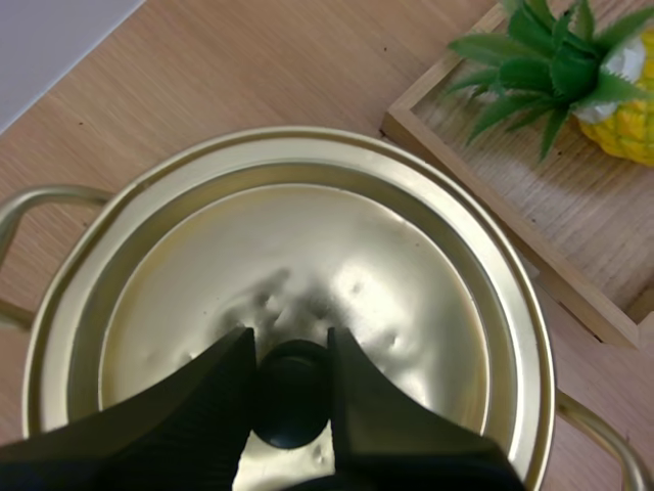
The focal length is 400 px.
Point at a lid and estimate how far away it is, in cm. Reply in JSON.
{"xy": [284, 232], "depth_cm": 14.3}
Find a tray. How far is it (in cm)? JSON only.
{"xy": [575, 212], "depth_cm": 20.0}
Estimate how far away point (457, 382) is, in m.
0.137
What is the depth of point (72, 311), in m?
0.132
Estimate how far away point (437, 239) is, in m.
0.139
